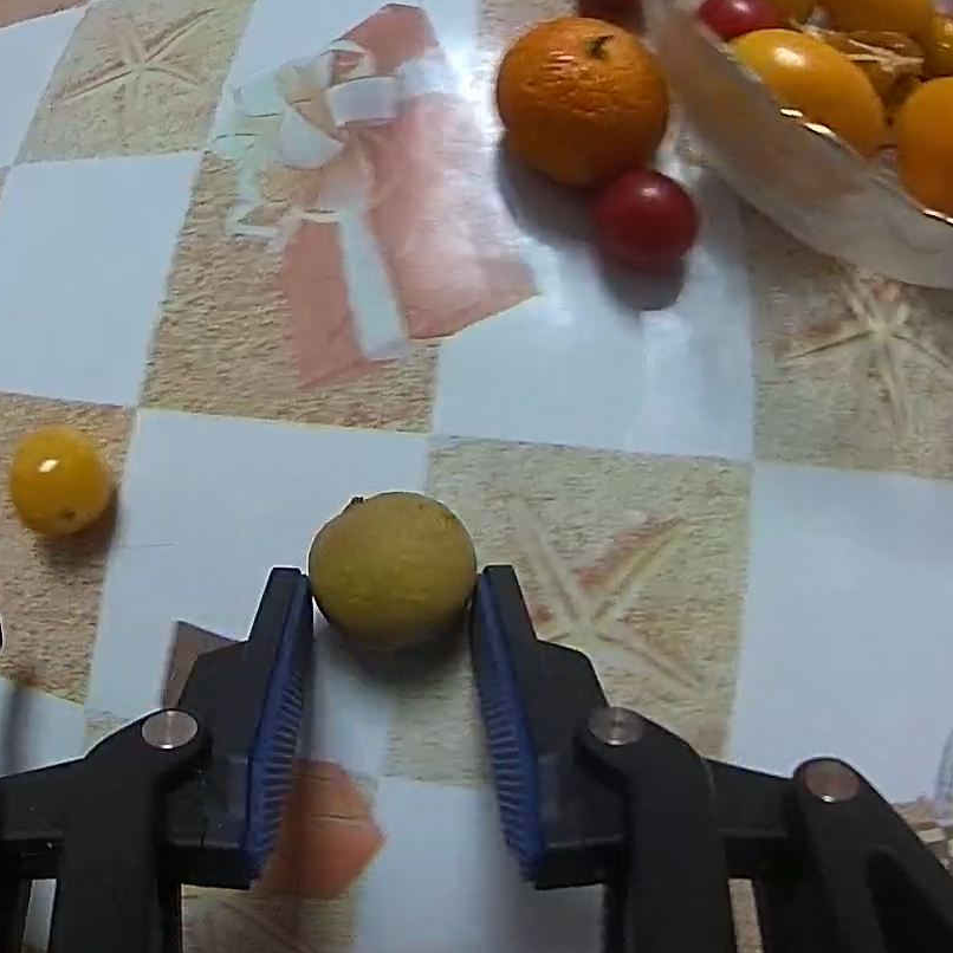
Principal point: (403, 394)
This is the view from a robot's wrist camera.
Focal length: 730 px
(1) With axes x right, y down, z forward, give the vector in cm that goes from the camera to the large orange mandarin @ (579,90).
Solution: [3.6, -6.0, 12.4]
